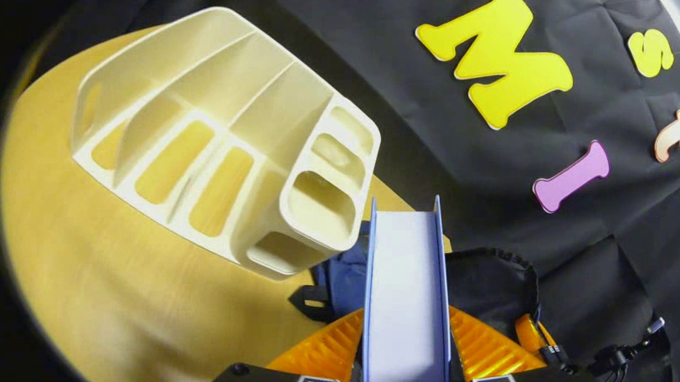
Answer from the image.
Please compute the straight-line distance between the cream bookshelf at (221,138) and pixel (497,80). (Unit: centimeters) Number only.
61.4
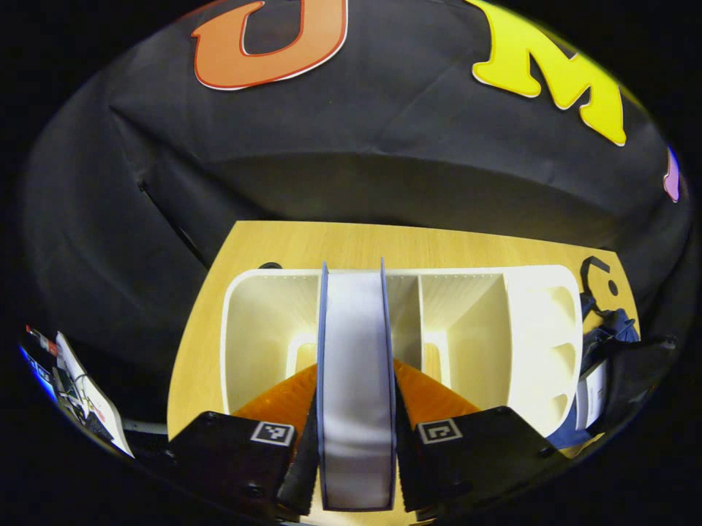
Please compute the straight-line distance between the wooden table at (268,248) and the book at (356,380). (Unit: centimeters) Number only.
41.1
